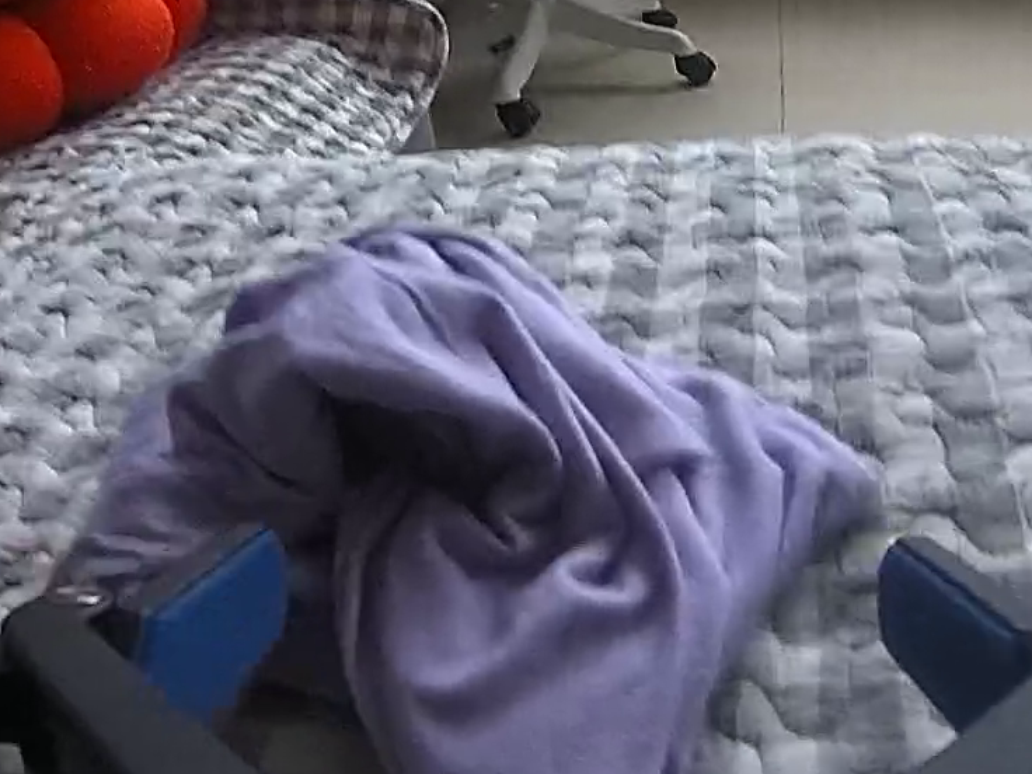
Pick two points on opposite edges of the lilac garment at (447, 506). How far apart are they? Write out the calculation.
Physical size ≈ 12.6 cm
Edge pixels: (217, 349), (713, 689)
Size in pixels = √((713 − 217)² + (689 − 349)²) = 601 px
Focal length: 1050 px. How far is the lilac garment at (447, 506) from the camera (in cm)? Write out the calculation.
Distance = focal length × physical size ÷ size in pixels = 1050 × 12.6 ÷ 601 = 22.0 cm
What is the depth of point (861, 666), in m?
0.209
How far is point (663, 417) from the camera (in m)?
0.242
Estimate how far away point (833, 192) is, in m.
0.405
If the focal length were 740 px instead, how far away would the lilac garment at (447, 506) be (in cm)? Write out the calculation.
Distance = focal length × physical size ÷ size in pixels = 740 × 12.6 ÷ 601 = 15.5 cm
